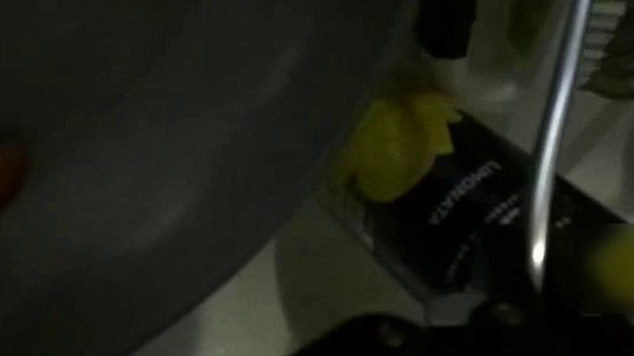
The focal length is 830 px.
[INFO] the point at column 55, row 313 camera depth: 176 mm
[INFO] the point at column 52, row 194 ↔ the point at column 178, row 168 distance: 27 mm
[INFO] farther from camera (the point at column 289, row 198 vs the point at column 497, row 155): the point at column 497, row 155
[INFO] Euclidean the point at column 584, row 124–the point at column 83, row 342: 266 mm
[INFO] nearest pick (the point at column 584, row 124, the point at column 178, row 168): the point at column 178, row 168
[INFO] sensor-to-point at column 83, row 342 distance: 176 mm
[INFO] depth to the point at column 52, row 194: 181 mm
